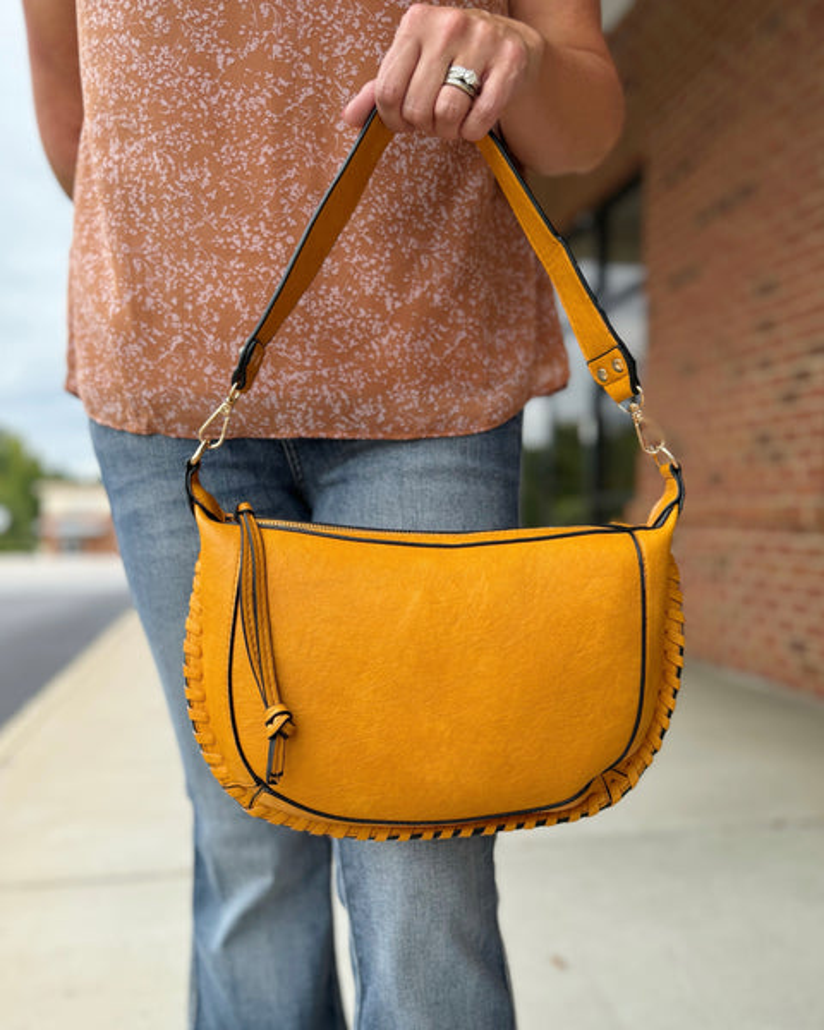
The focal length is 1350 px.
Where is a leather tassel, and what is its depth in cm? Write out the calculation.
Position in the image: (261, 639)
Edges: (244, 505), (278, 780)
Size in the image = sqrt((278 - 244)^2 + (780 - 505)^2) = 277 px
Real size: about 16.1 cm
Distance = focal length * real size / size in the image = 1350 * 16.1 / 277 = 78.5 cm
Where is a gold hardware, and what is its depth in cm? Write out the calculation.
Position in the image: (210, 421)
Edges: (193, 464), (237, 388)
Size in the image = sqrt((237 - 193)^2 + (464 - 388)^2) = 88 px
Real size: about 5.4 cm
Distance = focal length * real size / size in the image = 1350 * 5.4 / 88 = 82.8 cm
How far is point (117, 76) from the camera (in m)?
0.866
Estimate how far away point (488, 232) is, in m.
0.903
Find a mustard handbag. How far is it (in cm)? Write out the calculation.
Position in the image: (433, 625)
Edges: (402, 836), (500, 141)
Size in the image = sqrt((500 - 402)^2 + (836 - 141)^2) = 702 px
Real size: about 41.3 cm
Distance = focal length * real size / size in the image = 1350 * 41.3 / 702 = 79.4 cm
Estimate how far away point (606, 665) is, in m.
0.797
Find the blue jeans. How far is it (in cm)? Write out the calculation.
Position in the image: (277, 866)
Edges: (277, 443), (359, 1025)
Size in the image = sqrt((359 - 277)^2 + (1025 - 443)^2) = 588 px
Real size: about 39.8 cm
Distance = focal length * real size / size in the image = 1350 * 39.8 / 588 = 91.4 cm
